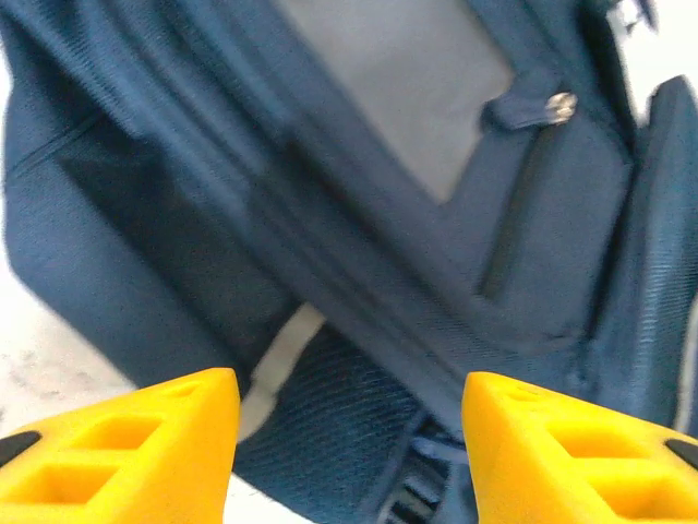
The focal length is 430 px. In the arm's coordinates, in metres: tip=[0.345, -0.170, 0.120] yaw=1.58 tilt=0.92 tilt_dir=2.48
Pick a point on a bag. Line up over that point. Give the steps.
Bag: at (166, 231)
Where the gripper would land: (238, 370)
Error right in the image ~ -0.027 m
Error up in the image ~ 0.043 m
Image right, in the arm's axes = (cos(yaw), sin(yaw)) = (cos(1.58), sin(1.58)) = (-0.009, 1.000)
Image up, in the arm's axes = (-sin(yaw), cos(yaw)) = (-1.000, -0.009)
Move = error right * image right + error up * image up = -0.027 * (-0.009, 1.000) + 0.043 * (-1.000, -0.009) = (-0.043, -0.027) m
Target = tip + move = (0.345, -0.170) + (-0.043, -0.027) = (0.302, -0.197) m
Distance to move = sqrt((-0.043)**2 + (-0.027)**2) = 0.051 m
Lined up before moving (within 0.02 m)? 0.051 >= 0.02, so no
